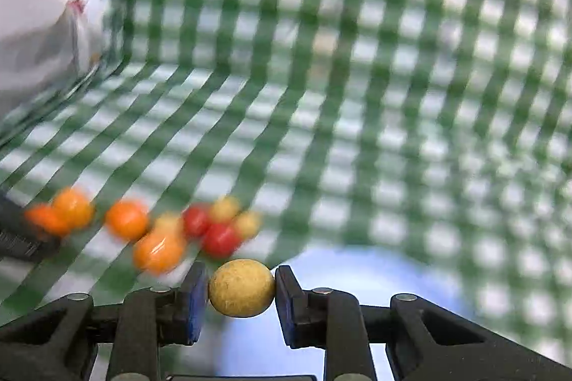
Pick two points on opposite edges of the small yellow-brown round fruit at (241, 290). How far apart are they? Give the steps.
Actual size ≈ 2.2 cm
Opposite edges: (241, 259), (241, 317)
Size in the image = 317 − 259 = 58 px
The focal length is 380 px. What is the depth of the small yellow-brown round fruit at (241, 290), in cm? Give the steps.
Depth = focal length × actual size ÷ size in the image = 380 × 2.2 ÷ 58 = 14.4 cm
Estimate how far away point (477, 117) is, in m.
0.532
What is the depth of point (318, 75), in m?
0.578
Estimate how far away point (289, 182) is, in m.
0.424
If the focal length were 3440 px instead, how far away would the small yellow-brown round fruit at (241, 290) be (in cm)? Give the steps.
Depth = focal length × actual size ÷ size in the image = 3440 × 2.2 ÷ 58 = 130.5 cm
